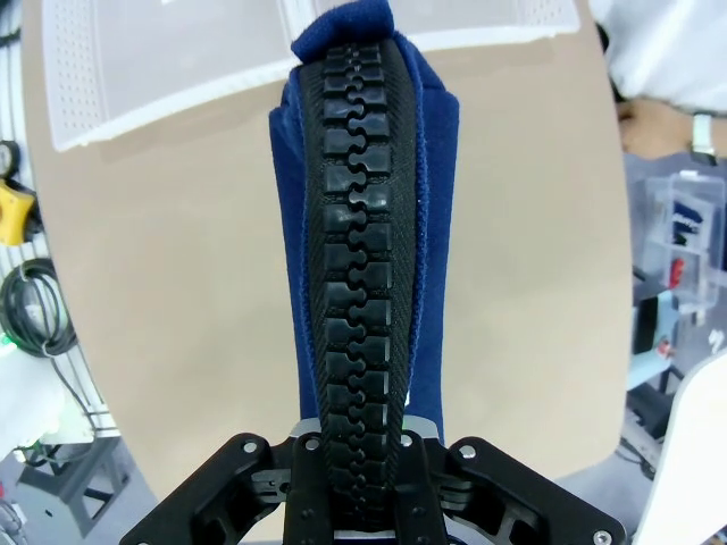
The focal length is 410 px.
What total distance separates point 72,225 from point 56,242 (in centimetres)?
2.9

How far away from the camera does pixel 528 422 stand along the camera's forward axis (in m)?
0.42

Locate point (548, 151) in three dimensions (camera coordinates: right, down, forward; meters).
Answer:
(0.172, -0.121, 0.348)

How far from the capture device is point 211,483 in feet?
0.29

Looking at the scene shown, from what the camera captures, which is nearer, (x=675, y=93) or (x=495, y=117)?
(x=495, y=117)

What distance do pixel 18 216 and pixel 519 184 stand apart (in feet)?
2.00

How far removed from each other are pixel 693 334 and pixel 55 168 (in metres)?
2.19

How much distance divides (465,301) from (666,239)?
4.478 feet

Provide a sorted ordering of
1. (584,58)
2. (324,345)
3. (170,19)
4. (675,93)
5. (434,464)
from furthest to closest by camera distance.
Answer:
(675,93) → (584,58) → (170,19) → (434,464) → (324,345)

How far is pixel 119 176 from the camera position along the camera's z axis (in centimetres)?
33.0

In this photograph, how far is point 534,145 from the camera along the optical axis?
0.35 metres

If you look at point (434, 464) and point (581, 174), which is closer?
point (434, 464)

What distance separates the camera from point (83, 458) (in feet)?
3.92

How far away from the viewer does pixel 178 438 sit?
1.321 ft

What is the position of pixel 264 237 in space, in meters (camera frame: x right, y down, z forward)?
(-0.087, -0.038, 0.354)

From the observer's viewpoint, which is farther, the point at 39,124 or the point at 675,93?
the point at 675,93

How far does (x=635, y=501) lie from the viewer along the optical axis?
66.85 inches

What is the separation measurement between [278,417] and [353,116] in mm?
379

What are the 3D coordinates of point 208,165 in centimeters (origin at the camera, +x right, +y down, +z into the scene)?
(-13.6, -10.1, 33.4)

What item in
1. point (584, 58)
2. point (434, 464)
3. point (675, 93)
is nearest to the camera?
point (434, 464)

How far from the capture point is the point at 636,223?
4.253 feet

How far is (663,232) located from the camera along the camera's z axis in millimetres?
1257

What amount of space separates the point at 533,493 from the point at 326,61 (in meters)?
0.11
